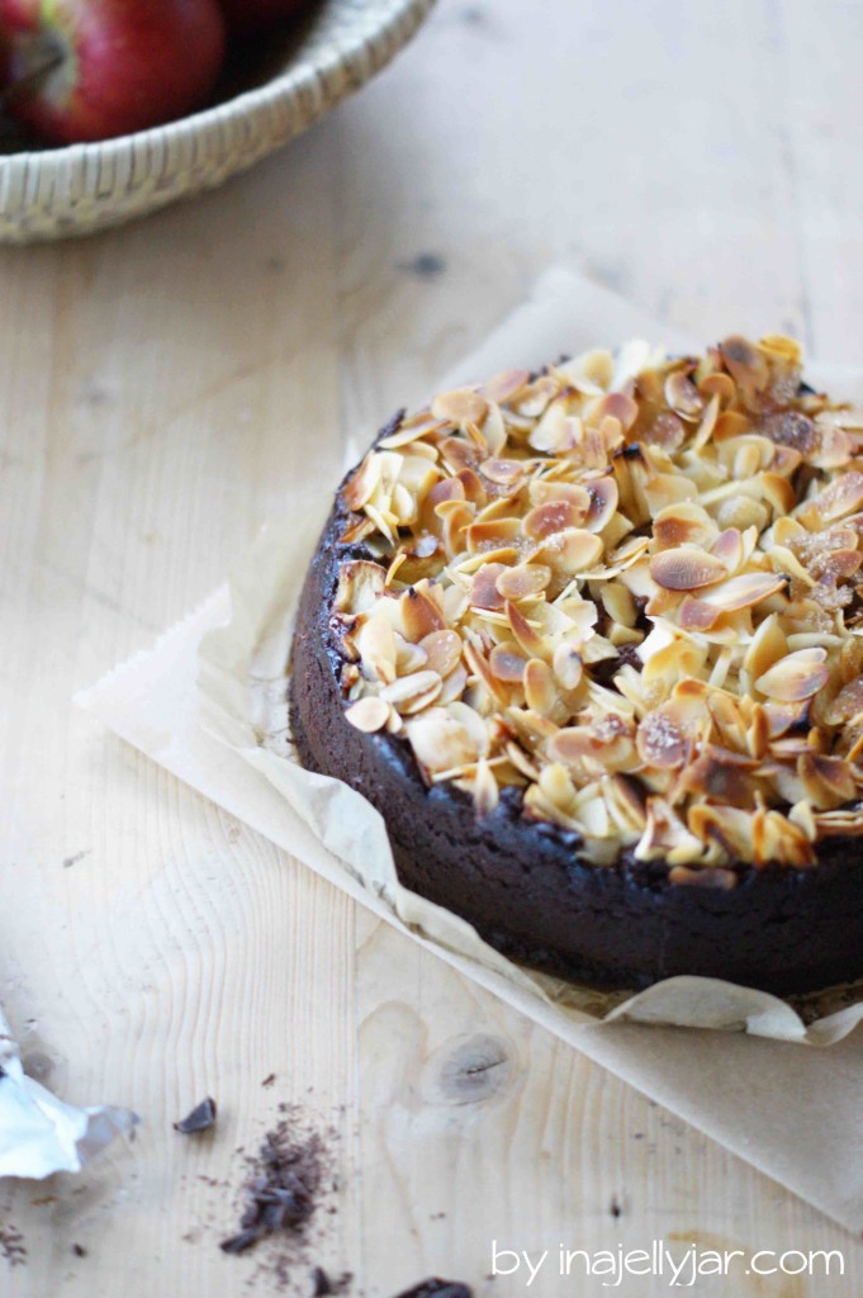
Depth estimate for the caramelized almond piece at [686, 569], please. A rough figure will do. 55 cm.
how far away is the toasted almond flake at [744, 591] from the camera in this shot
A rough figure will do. 54 cm.
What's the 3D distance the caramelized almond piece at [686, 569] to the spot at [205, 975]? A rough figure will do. 16 cm.
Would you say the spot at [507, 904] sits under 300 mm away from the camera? No.
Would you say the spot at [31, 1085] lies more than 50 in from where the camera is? No.
